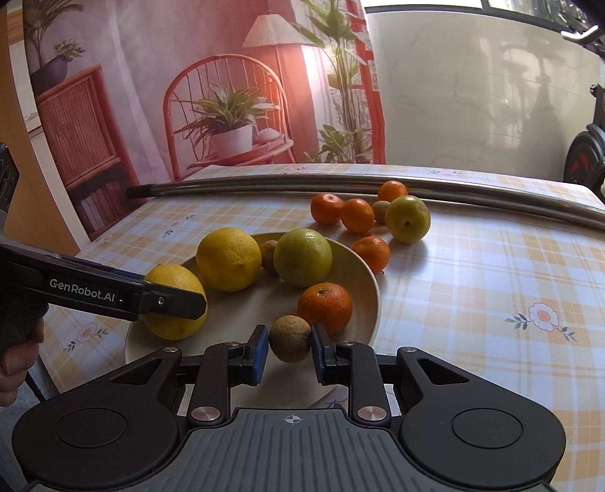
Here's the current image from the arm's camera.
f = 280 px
Prompt: What's the depth to the longan at pixel <290, 338>? Round it.
Response: 13 cm

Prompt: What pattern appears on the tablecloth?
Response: A checked pattern with flowers.

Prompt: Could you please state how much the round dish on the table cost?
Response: The price of the dish cannot be determined from the photo.

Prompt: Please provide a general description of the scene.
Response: Two dark grippers reach towards a pale round plate of assorted fruit on a cloth-covered table, with one gripper holding a small, round brown item and the other at a yellow fruit. More fruit rests on the table beyond the plate, near a long metal pole. Behind the table are a large picture of a room with a chair, a lamp and plants, and a pale wall.

